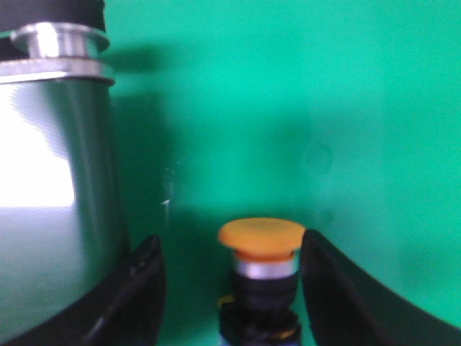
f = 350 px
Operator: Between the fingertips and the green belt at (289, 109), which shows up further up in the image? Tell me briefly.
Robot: The green belt at (289, 109) is further up in the image.
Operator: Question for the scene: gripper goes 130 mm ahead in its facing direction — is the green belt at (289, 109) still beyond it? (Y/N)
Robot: N.
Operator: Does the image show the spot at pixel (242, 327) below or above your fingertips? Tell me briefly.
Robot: The spot at pixel (242, 327) appears below the fingertips in the image.
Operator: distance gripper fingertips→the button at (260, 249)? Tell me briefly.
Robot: Roughly 14 mm.
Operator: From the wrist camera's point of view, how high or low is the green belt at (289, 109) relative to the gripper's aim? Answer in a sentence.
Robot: Go 38 mm up.
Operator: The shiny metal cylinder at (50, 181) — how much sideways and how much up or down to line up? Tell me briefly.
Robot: About 55 mm to the left and 30 mm up.
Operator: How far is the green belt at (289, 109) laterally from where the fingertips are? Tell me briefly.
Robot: 24 mm to the right.
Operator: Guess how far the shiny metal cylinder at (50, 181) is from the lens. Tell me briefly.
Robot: Maybe 104 mm.
